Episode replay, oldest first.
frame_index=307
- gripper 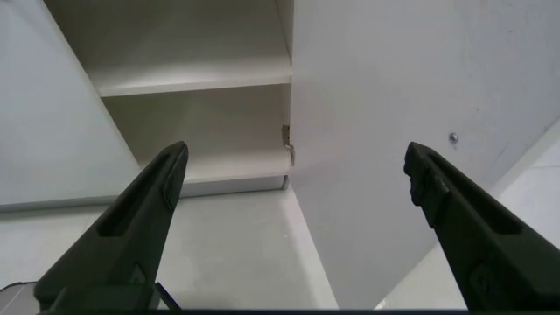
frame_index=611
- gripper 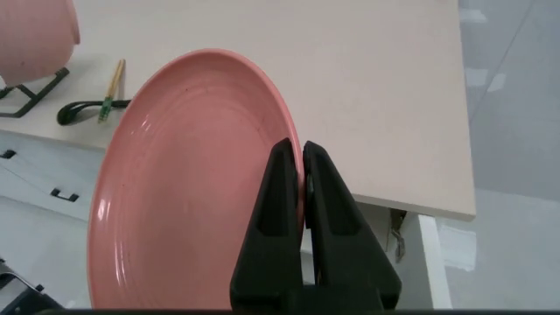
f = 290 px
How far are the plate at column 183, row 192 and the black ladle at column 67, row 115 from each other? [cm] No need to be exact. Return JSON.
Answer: {"result_cm": 47}
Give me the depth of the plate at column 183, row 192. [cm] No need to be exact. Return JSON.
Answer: {"result_cm": 18}
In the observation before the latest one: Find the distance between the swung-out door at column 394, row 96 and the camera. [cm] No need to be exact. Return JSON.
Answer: {"result_cm": 24}
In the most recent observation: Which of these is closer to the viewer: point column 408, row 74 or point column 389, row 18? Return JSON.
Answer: {"result": "point column 408, row 74"}
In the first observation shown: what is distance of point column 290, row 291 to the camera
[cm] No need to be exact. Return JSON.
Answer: {"result_cm": 66}
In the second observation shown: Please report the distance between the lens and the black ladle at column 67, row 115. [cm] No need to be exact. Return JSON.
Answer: {"result_cm": 51}
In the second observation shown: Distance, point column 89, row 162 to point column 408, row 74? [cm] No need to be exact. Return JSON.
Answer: {"result_cm": 62}
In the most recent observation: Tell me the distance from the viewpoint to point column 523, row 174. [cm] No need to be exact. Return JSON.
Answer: {"result_cm": 100}
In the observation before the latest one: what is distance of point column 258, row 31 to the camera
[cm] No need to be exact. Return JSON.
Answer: {"result_cm": 65}
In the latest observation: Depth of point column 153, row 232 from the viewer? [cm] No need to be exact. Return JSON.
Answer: {"result_cm": 19}
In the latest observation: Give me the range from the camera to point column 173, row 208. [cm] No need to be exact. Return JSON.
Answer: {"result_cm": 18}
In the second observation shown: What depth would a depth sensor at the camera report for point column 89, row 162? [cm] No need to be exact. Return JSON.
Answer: {"result_cm": 59}
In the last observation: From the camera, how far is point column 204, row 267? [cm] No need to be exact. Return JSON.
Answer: {"result_cm": 16}
